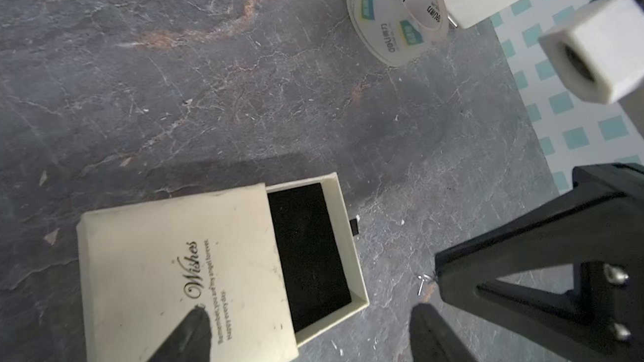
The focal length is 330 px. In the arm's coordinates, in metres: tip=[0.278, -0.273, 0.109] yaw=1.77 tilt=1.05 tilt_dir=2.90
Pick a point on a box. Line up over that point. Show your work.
Box: pixel (250, 252)
Where the gripper would land: (220, 320)
Offset right in the image ≈ 0.012 m
Offset up in the image ≈ 0.027 m
Image right, in the arm's axes = (cos(yaw), sin(yaw)) = (cos(1.77), sin(1.77)) = (-0.198, 0.980)
Image up, in the arm's axes = (-sin(yaw), cos(yaw)) = (-0.980, -0.198)
Move = offset right × image right + offset up × image up = 0.012 × (-0.198, 0.980) + 0.027 × (-0.980, -0.198) = (-0.029, 0.006) m
Goal = tip + move = (0.278, -0.273) + (-0.029, 0.006) = (0.249, -0.267) m
Length of the move = √((-0.029)² + 0.006²) = 0.030 m
Lined up before moving (within 0.02 m)? 0.030 ≥ 0.02, so no
